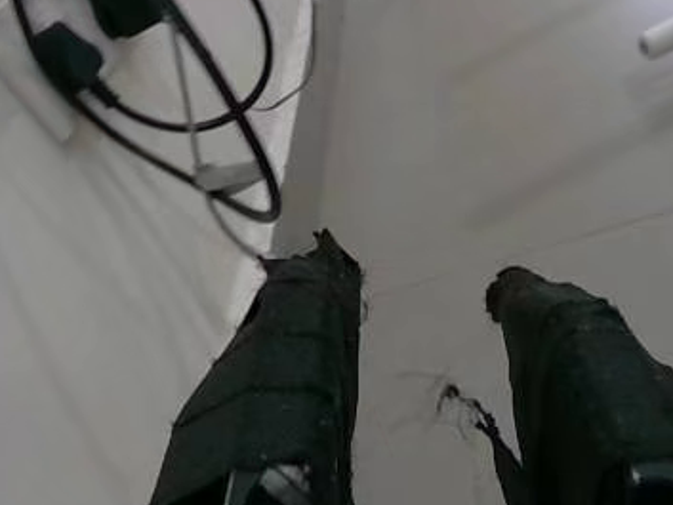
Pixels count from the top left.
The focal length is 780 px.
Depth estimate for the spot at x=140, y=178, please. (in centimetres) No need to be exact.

50 centimetres

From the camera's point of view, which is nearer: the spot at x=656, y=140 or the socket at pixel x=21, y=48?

the socket at pixel x=21, y=48

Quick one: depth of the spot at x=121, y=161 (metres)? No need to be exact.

0.49 metres

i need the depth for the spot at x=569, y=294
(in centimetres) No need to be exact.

9 centimetres

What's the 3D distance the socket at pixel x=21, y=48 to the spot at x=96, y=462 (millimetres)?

219 millimetres

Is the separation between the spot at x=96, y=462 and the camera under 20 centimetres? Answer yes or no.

no

